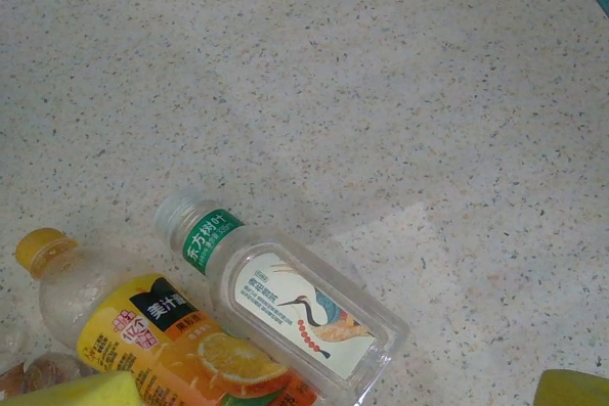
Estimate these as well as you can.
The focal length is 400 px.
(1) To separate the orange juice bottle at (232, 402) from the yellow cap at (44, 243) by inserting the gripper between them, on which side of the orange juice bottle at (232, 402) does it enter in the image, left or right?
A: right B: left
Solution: B
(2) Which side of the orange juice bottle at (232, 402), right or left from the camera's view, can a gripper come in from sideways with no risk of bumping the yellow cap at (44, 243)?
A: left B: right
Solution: B
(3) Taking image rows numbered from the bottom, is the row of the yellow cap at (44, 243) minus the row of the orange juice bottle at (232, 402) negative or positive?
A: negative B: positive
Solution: B
